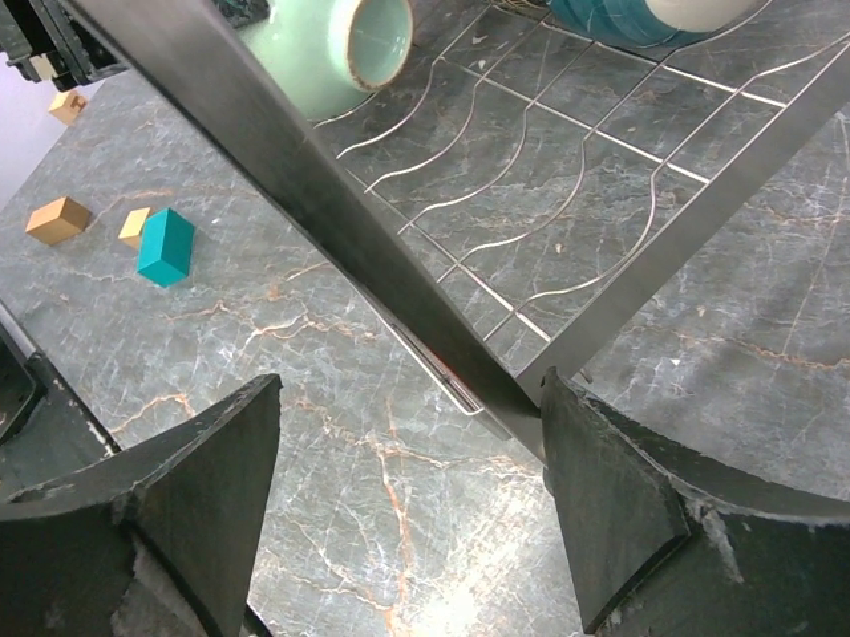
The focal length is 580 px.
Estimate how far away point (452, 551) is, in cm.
23.9
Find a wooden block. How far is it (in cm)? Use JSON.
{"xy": [60, 219], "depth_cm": 50.9}
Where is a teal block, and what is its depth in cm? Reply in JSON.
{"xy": [170, 231], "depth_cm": 41.6}
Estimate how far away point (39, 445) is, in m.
0.404
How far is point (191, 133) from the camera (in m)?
0.507
